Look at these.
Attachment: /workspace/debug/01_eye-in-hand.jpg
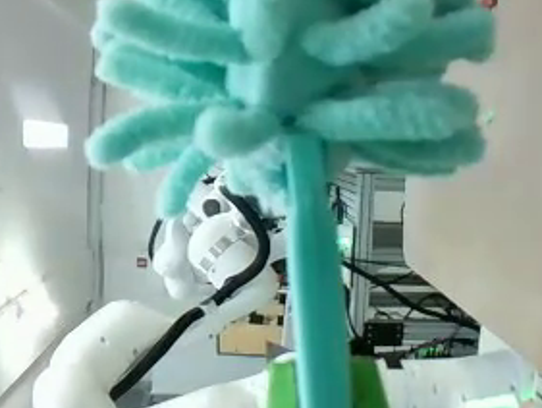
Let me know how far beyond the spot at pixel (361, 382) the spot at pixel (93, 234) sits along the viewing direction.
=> Approximately 588.1 centimeters
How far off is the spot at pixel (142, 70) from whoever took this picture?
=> Approximately 15.2 centimeters
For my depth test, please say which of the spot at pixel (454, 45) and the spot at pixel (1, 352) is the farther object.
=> The spot at pixel (1, 352)
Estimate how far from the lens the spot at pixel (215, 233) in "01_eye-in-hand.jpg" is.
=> Approximately 122.3 centimeters
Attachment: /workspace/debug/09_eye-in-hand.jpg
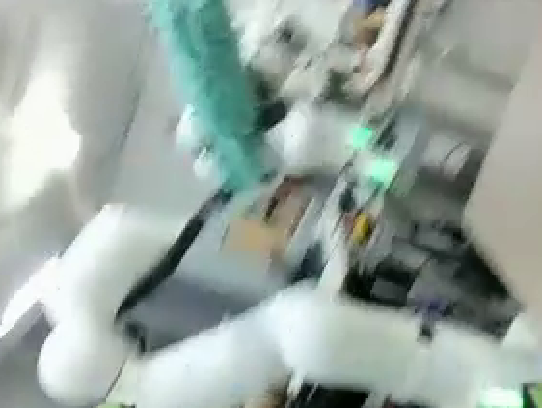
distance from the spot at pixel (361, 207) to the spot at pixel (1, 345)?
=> Approximately 296.9 centimeters
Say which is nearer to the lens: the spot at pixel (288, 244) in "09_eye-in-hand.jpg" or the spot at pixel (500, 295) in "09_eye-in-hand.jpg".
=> The spot at pixel (500, 295) in "09_eye-in-hand.jpg"
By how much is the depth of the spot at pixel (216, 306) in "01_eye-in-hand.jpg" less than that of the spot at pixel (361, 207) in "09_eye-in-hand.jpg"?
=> 140.7 centimeters
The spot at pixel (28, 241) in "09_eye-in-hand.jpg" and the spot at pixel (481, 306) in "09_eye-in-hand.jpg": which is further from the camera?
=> The spot at pixel (28, 241) in "09_eye-in-hand.jpg"
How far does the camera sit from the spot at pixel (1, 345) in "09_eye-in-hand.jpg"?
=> Approximately 438.1 centimeters
